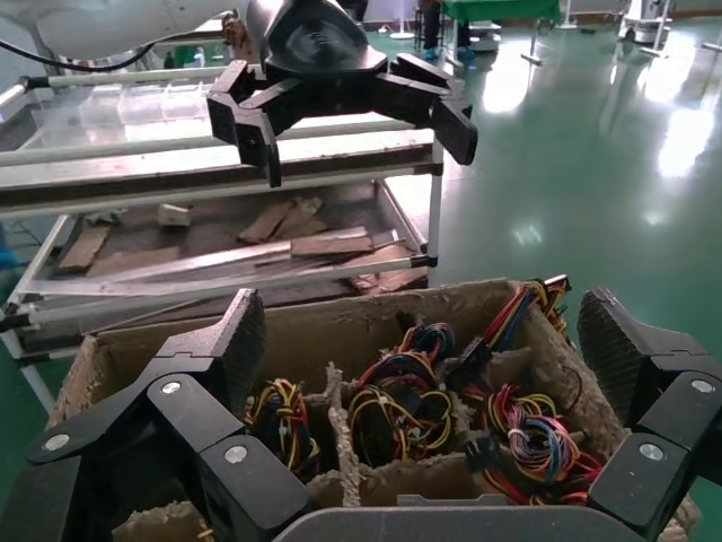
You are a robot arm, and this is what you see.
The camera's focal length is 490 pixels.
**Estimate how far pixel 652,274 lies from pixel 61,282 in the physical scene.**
2.27 m

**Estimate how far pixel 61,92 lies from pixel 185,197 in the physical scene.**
0.88 m

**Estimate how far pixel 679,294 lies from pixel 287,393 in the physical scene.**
2.20 m

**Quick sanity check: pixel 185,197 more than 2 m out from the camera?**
No

